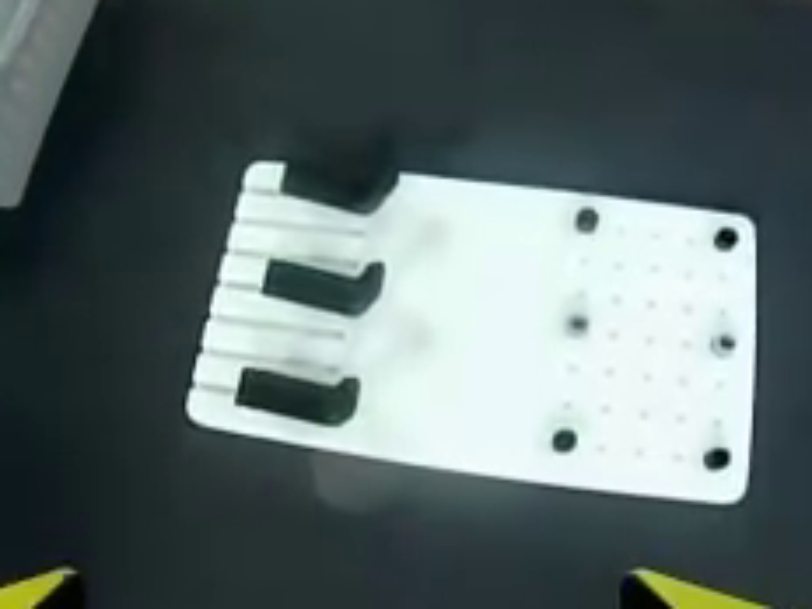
The physical width of the white board near [533, 348] comes out to 0.16 m.
Lengthwise, the white board near [533, 348] comes in at around 0.30 m.
Seen from the camera, the white board near [533, 348] lies at a depth of 0.38 m.
